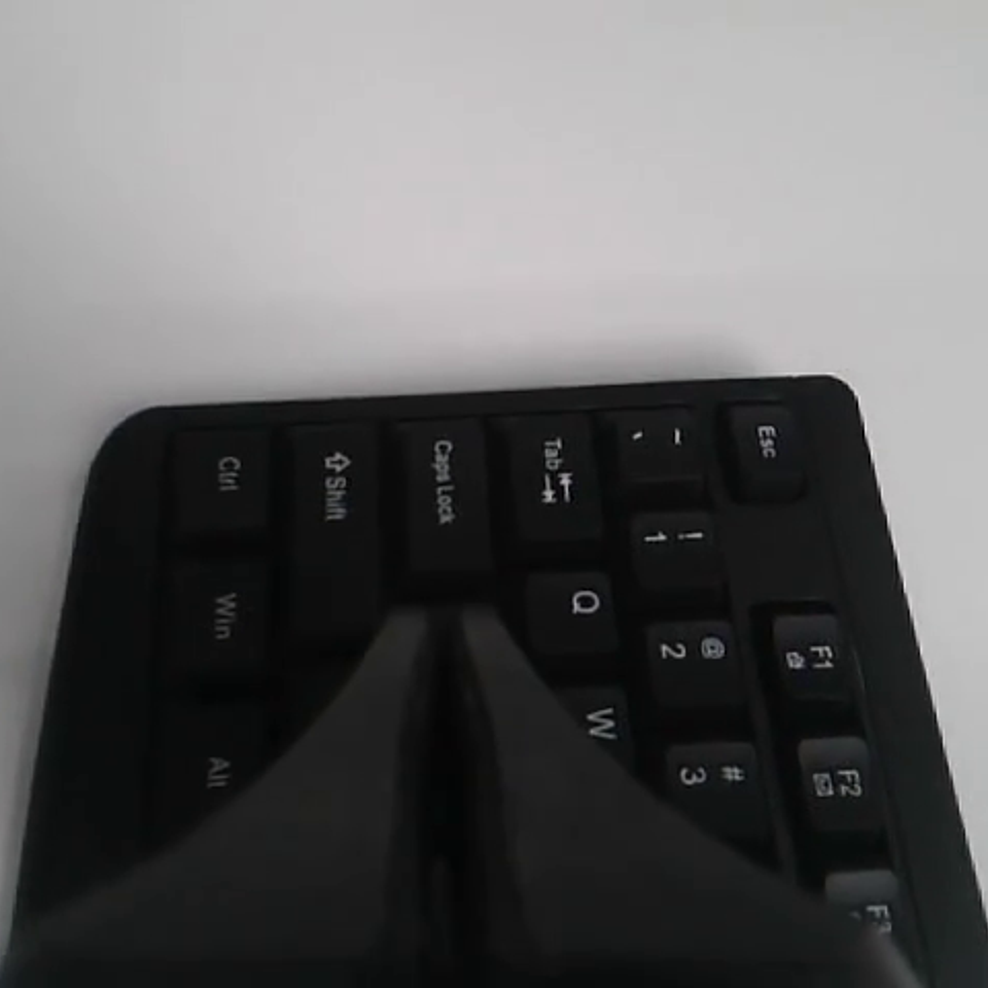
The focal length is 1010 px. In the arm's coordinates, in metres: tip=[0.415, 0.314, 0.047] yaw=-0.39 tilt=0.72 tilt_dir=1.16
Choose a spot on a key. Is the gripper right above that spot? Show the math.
Key: pixel (445, 495)
Spot straight below the gripper: (421, 768)
Error right in the picture ≈ 0.003 m
Error up in the picture ≈ 0.043 m
Picture right, in the arm's axes = (cos(yaw), sin(yaw)) = (cos(-0.39), sin(-0.39)) = (0.925, -0.380)
Picture up, in the arm's axes = (-sin(yaw), cos(yaw)) = (0.380, 0.925)
Move = error right * picture right + error up * picture up = 0.003 * (0.925, -0.380) + 0.043 * (0.380, 0.925) = (0.019, 0.039) m
Goal = tip + move = (0.415, 0.314) + (0.019, 0.039) = (0.434, 0.353) m
Distance to move = sqrt(0.019^2 + 0.039^2) = 0.043 m
Lined up (within 0.02 m)? 0.043 >= 0.02, so no
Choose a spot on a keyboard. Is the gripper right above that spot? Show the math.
Keyboard: pixel (680, 546)
Spot straight below the gripper: (421, 768)
Error right in the picture ≈ 0.042 m
Error up in the picture ≈ 0.035 m
Picture right, in the arm's axes = (cos(yaw), sin(yaw)) = (cos(-0.39), sin(-0.39)) = (0.925, -0.380)
Picture up, in the arm's axes = (-sin(yaw), cos(yaw)) = (0.380, 0.925)
Move = error right * picture right + error up * picture up = 0.042 * (0.925, -0.380) + 0.035 * (0.380, 0.925) = (0.052, 0.016) m
Goal = tip + move = (0.415, 0.314) + (0.052, 0.016) = (0.467, 0.330) m
Distance to move = sqrt(0.052^2 + 0.016^2) = 0.054 m
Lined up (within 0.02 m)? 0.054 >= 0.02, so no
